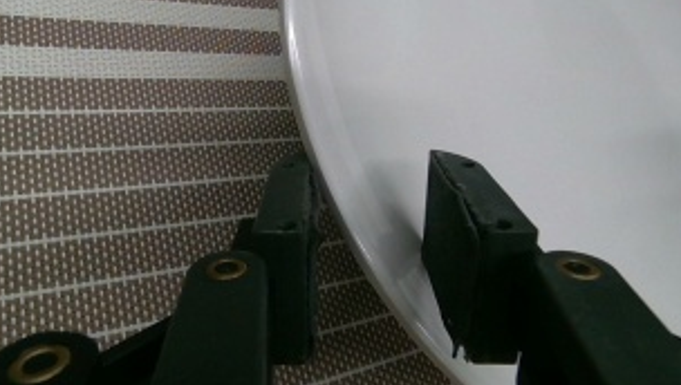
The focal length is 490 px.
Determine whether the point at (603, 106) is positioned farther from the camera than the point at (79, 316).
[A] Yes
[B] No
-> A
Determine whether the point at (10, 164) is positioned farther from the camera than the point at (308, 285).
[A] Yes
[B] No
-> A
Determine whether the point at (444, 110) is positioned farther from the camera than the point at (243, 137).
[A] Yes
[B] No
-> B
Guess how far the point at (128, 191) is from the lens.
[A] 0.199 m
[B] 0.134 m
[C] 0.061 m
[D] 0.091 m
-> B
